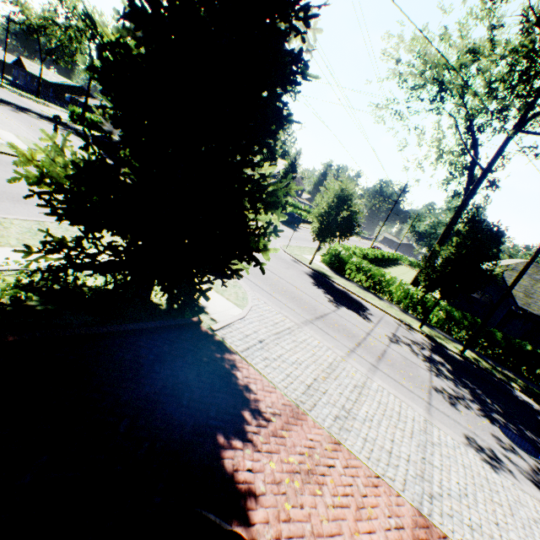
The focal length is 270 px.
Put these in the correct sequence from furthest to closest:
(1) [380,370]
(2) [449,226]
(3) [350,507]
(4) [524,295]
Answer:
(4) [524,295] > (2) [449,226] > (1) [380,370] > (3) [350,507]

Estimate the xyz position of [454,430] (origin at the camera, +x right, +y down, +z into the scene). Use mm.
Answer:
(5230, 4560, 7660)

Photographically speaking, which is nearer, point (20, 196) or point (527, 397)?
point (20, 196)

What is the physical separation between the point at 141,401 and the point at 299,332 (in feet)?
19.5

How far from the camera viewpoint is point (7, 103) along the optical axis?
31578mm

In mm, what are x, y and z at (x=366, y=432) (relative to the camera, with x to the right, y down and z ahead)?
(2172, 3652, 6070)

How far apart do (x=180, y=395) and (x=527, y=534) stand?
7.27 m

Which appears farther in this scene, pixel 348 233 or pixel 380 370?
pixel 348 233

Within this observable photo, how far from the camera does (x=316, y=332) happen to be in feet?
31.9

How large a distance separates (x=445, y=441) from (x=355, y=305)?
8741 mm

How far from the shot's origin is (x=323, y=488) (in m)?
4.22

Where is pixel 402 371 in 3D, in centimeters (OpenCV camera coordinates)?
(484, 371, 984)

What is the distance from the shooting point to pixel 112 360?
14.6 ft

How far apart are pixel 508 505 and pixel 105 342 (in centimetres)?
891

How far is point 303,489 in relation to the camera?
4004mm

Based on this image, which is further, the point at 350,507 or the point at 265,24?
the point at 265,24

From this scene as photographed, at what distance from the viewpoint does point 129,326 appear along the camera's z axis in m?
5.38

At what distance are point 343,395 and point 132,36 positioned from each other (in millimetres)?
9055

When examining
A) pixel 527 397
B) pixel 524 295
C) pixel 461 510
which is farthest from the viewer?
pixel 524 295

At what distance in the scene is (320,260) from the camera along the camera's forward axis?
23.1 m

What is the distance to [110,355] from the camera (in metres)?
4.52

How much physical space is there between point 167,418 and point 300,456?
2.36 m

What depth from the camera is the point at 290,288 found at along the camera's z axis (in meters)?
13.2
